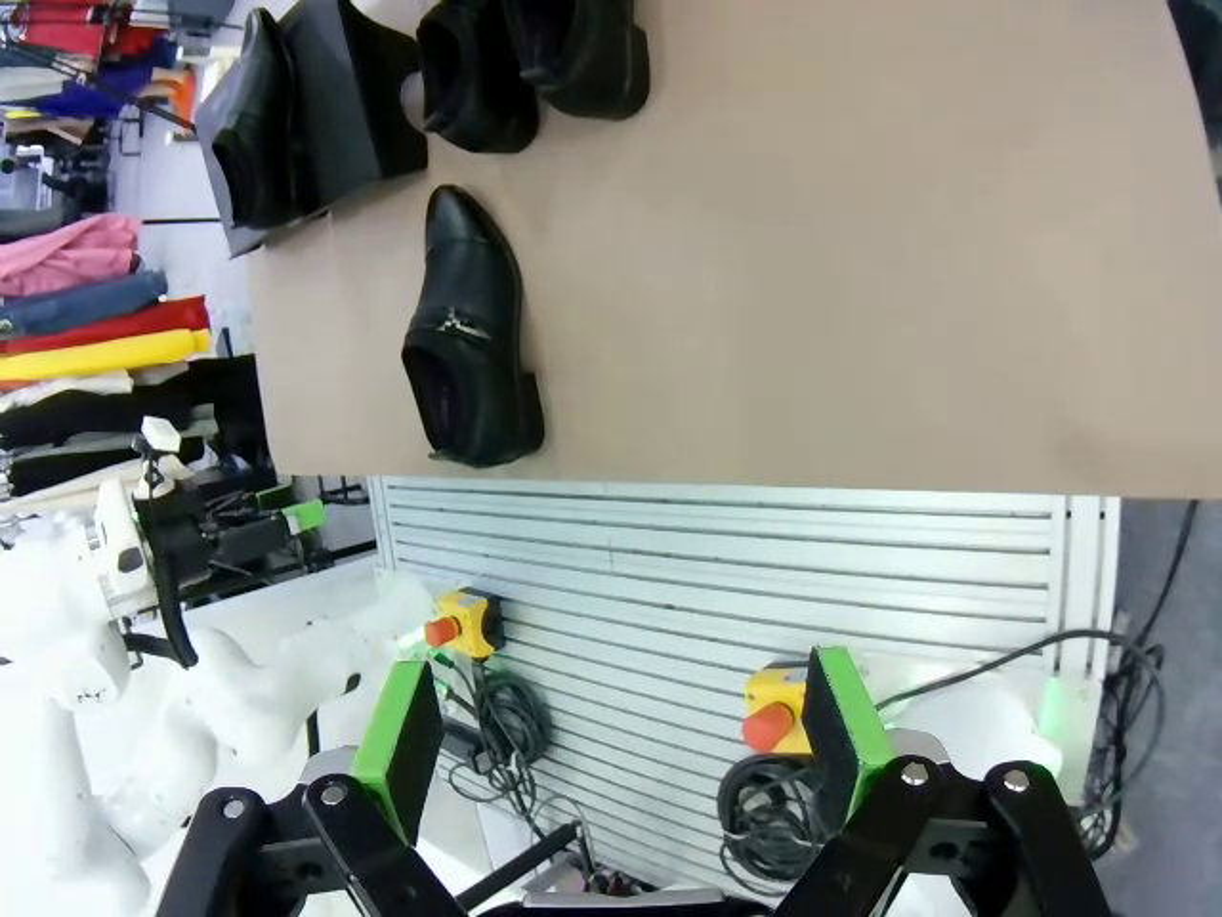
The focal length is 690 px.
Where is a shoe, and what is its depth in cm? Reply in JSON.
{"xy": [482, 411], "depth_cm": 57.8}
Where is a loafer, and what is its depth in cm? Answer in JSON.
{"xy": [482, 106], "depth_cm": 50.6}
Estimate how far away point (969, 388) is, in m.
0.390
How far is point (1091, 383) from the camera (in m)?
0.338
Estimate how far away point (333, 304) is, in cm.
83.3
